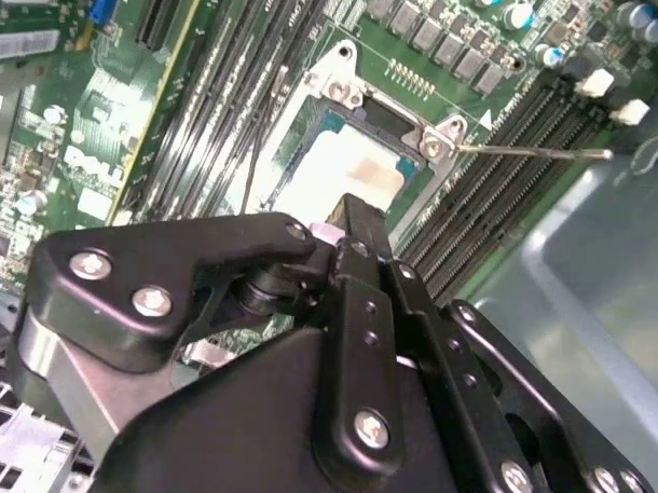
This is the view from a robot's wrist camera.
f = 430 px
<question>I need to know which is nearer the camera, the spot at (453, 474) or the spot at (161, 45).</question>
<answer>the spot at (453, 474)</answer>
<question>I need to know which is nearer the camera, the spot at (443, 341) or the spot at (635, 254).</question>
<answer>the spot at (443, 341)</answer>
<question>I need to know which is nearer the camera, the spot at (57, 464) or the spot at (387, 170).</question>
<answer>the spot at (387, 170)</answer>
<question>please estimate depth for the spot at (222, 235)
Answer in centimeters. Write numbers in words.</question>
<answer>nine centimetres</answer>
<question>Between the spot at (635, 254) and the spot at (387, 170), how far is it in centimeters? Write numbers in words.</question>
<answer>ten centimetres</answer>
<question>Could you tell me how far apart the spot at (453, 474) and the spot at (443, 341) really are in centimeters? Write numbers in words.</question>
<answer>three centimetres</answer>
